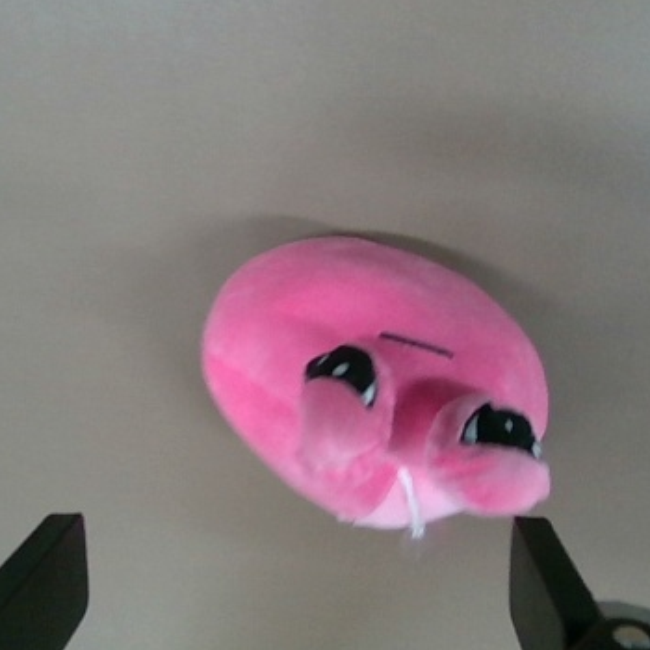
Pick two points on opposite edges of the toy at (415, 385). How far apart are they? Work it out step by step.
Actual span ≈ 17.6 cm
Opposite edges: (211, 390), (543, 382)
Span in pixels = √((543 − 211)² + (390 − 382)²) = 332 px
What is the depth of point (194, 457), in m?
0.50
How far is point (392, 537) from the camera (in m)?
0.52
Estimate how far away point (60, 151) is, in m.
0.43
